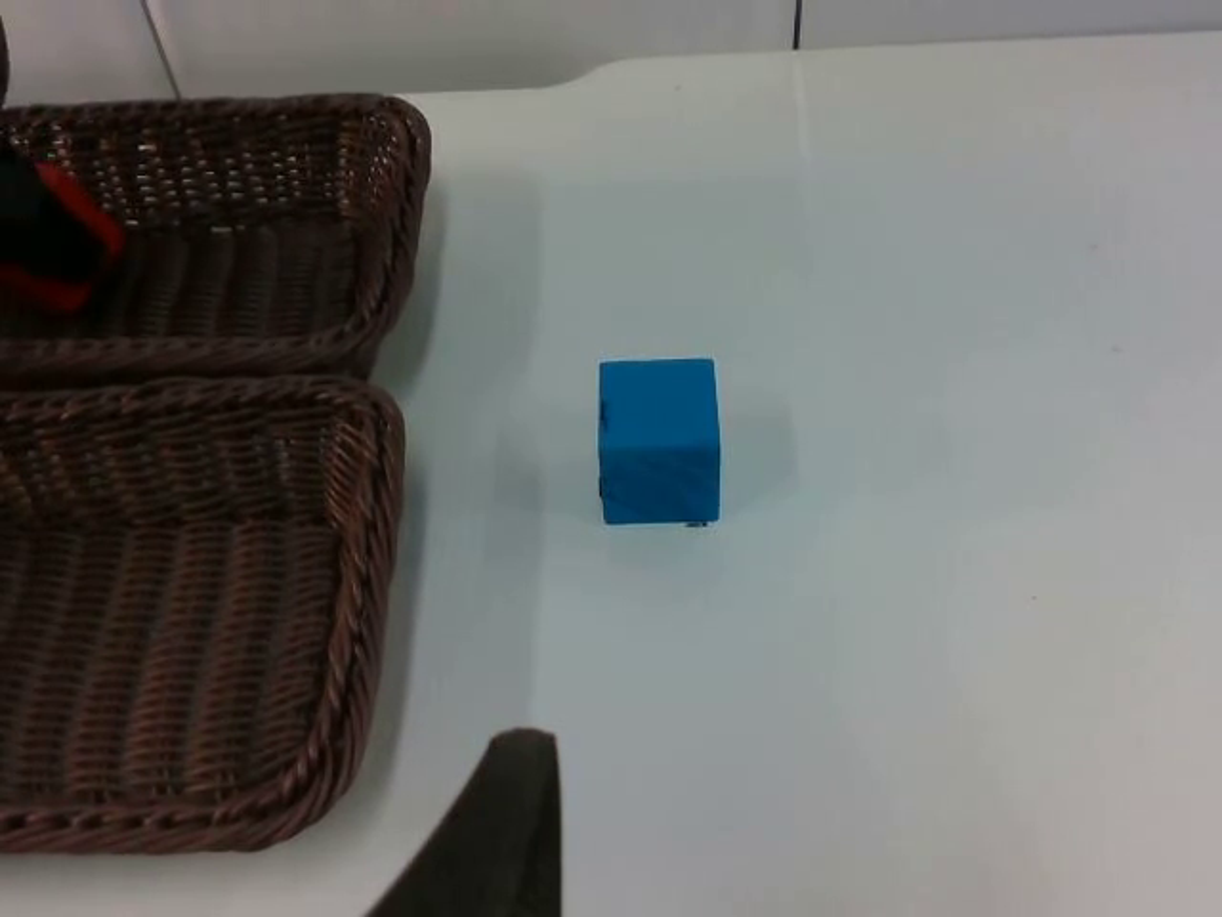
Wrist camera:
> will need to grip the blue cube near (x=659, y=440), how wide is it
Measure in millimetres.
Approx. 48 millimetres
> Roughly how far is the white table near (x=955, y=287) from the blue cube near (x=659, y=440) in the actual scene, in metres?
Approx. 0.205 metres
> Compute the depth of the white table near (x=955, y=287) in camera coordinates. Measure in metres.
Approx. 0.569 metres
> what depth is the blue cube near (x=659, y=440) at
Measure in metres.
Approx. 0.452 metres
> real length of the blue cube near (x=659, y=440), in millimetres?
Approx. 67 millimetres
